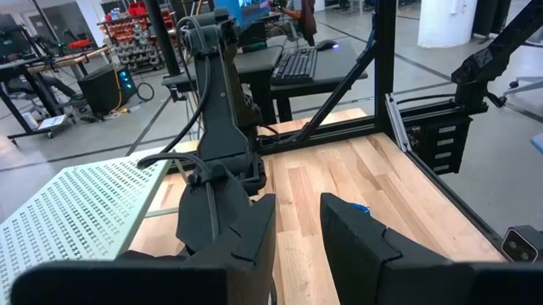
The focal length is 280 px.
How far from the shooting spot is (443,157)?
77.4 cm

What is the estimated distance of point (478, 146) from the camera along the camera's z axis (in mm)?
1988

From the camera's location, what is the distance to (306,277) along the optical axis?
0.415m

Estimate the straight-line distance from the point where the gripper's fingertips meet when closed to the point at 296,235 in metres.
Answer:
0.398

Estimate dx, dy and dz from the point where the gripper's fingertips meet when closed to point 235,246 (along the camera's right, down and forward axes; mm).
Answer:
(-19, 2, -46)

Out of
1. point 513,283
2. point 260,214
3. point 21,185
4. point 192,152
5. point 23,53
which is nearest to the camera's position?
point 513,283

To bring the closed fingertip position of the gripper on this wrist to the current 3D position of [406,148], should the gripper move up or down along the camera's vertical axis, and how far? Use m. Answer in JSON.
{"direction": "up", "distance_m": 0.034}

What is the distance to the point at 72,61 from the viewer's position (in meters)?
3.669

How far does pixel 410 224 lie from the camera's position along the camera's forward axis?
1.514ft

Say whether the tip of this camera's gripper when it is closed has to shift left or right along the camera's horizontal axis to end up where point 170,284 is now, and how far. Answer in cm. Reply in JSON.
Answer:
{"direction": "left", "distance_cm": 2.3}

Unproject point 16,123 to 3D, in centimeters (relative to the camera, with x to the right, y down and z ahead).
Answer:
(-387.0, -47.9, 409.2)

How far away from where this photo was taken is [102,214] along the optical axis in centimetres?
38.6

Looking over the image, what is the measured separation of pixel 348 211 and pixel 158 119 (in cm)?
383.9

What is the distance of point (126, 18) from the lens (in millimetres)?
4716

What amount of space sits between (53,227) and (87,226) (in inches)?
2.34

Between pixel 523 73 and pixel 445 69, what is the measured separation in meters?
0.748

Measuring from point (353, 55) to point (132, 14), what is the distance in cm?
492.2

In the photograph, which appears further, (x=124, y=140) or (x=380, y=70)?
(x=124, y=140)

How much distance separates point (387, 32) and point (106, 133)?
373.2cm

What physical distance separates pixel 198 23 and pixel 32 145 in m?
4.399

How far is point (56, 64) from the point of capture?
3.606m

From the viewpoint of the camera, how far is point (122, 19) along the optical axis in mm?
4705

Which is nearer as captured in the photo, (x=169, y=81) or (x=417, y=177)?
(x=417, y=177)

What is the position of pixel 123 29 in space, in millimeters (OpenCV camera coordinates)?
(-2624, -2198, 4750)

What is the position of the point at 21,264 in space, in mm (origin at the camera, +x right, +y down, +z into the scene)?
(-305, 133, 330)

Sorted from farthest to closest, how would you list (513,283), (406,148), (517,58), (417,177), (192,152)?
(517,58), (192,152), (406,148), (417,177), (513,283)

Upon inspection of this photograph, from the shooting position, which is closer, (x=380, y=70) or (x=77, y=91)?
(x=380, y=70)
